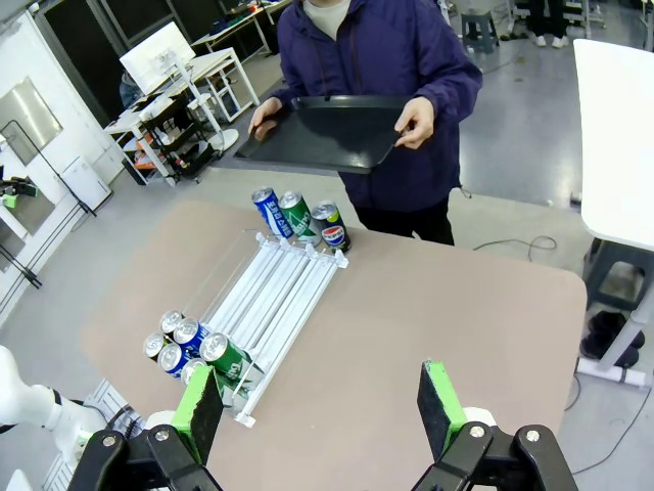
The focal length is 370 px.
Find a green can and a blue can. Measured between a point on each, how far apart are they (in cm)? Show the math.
Green can: pixel (293, 207), depth ≈ 74.0 cm
Blue can: pixel (264, 196), depth ≈ 79.3 cm
Offset across the image ≈ 7.6 cm
Depth offset = 79.3 − 74.0 = 5.3 cm
Straight-line distance = √(offset across the image² + depth offset²) = √(7.6² + 5.3²) = 9.3 cm
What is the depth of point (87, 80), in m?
3.405
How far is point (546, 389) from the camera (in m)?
0.474
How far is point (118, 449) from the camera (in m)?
0.080
